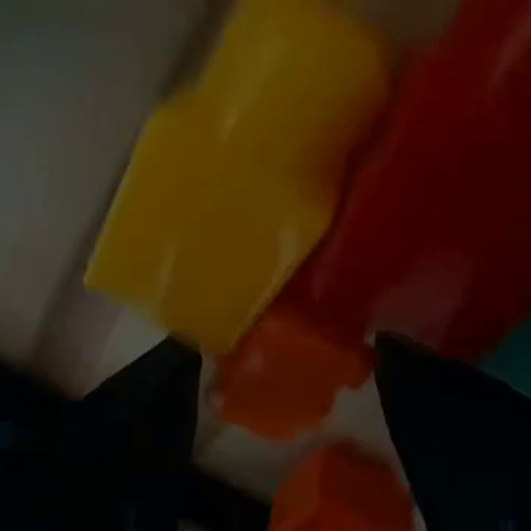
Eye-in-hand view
In the tool frame, what's the up-or-down component of the offset to the yellow block at pixel (x=235, y=176) from the tool axis in centimeters? Leave out the unit. Use signs: + is up.
Answer:
4.4
I need to know whether the red block at pixel (x=484, y=192) is less than 10 cm from the hand's fingertips. Reply YES or NO.
Answer:
YES
sideways move needed to align with the orange block at pixel (x=283, y=391) in centimeters? Leave out the unit. Positive means right.
Answer:
-0.4
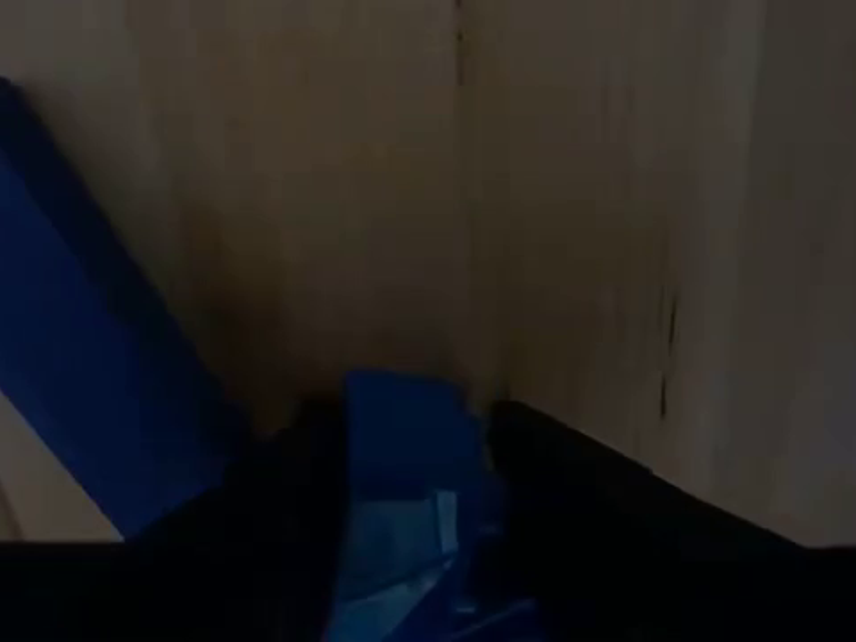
In the tool frame, what's the up-or-down component of the offset to the blue bar at pixel (x=29, y=293) from the tool axis in centimeters? Leave out the unit. Positive means up.
Answer:
3.2
I need to know whether the small blue block at pixel (x=403, y=468) is less than 5.7 cm from the hand's fingertips. Reply YES or NO.
Answer:
YES
sideways move needed to align with the blue bar at pixel (x=29, y=293) in centimeters? Leave out the unit. Count right as positive.
Answer:
-5.7
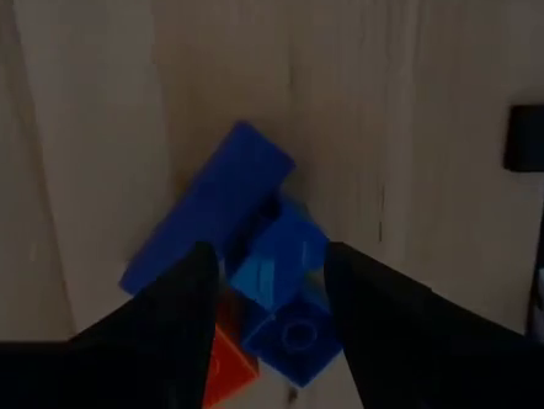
In the tool frame, what's the up-or-down component of the offset to the smaller blue block at pixel (x=291, y=336) from the tool axis in centimeters? Leave out the unit. Positive means up.
Answer:
-4.5
I need to know whether the long blue block at pixel (x=207, y=207) is less than 1.8 cm from the hand's fingertips. Reply YES or NO.
Answer:
NO
sideways move needed to align with the smaller blue block at pixel (x=291, y=336) in centimeters? Leave out the unit. Use signs: + is right.
Answer:
0.9
